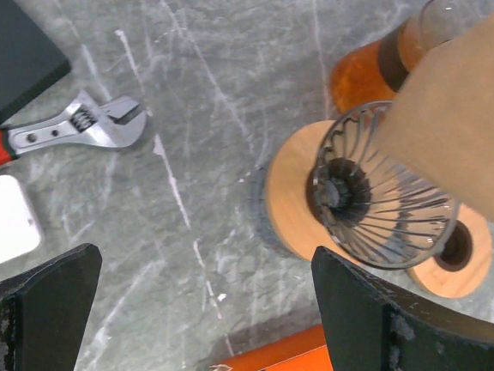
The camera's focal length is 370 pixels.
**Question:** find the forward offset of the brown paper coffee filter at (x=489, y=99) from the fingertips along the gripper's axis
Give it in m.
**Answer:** 0.073

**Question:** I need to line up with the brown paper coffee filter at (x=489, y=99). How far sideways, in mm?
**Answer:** 135 right

